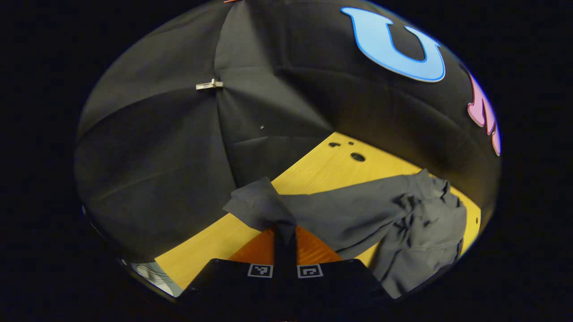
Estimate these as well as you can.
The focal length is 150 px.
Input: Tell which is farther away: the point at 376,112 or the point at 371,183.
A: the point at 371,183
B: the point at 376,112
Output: B: the point at 376,112
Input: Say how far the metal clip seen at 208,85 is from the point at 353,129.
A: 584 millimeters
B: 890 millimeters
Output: A: 584 millimeters
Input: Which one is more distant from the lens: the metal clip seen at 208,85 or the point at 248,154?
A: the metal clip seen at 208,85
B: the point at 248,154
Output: B: the point at 248,154
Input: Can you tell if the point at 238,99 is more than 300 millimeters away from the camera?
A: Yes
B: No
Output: A: Yes
